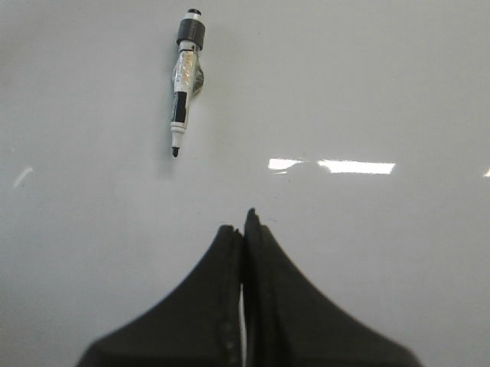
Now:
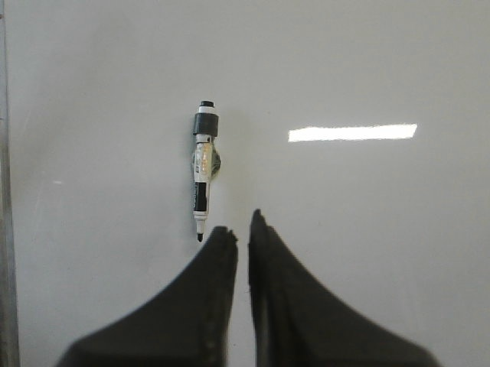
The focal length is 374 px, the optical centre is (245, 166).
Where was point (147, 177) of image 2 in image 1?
[123, 90]
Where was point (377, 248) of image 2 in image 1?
[363, 180]
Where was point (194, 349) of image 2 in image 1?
on the gripper
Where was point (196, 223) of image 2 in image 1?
[172, 136]
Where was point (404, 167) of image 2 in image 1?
[394, 97]
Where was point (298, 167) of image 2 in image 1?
[285, 92]
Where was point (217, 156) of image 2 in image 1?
[201, 71]
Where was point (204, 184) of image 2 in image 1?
[185, 94]
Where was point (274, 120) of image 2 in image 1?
[263, 42]
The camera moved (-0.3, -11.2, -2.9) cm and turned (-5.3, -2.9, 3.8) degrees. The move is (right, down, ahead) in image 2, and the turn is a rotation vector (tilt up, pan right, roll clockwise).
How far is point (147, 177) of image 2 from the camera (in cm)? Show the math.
Same point in image 1: (123, 90)
Lens distortion: small
Corrected for the turn = (123, 90) rotated by (5.3, 2.9, -3.8) degrees = (135, 62)
Disparity in y = 62 - 177 = -115 px
Pixels from centre = 62 - 166 = -104 px
Depth = (focal length * move down - pixels from centre * move ahead) / disparity = (374 * (-11.2) - (-104) * (-2.9)) / (-115) = (-4188.8 - 301.6) / (-115) = -4490.4 / (-115) = 39.0 cm
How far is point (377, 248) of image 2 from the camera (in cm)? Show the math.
Same point in image 1: (363, 180)
Lens distortion: small
Corrected for the turn = (363, 180) rotated by (5.3, 2.9, -3.8) degrees = (384, 137)
Disparity in y = 137 - 248 = -111 px
Pixels from centre = 137 - 166 = -29 px
Depth = (focal length * move down - pixels from centre * move ahead) / disparity = (374 * (-11.2) - (-29) * (-2.9)) / (-111) = (-4188.8 - 84.1) / (-111) = -4272.9 / (-111) = 38.5 cm
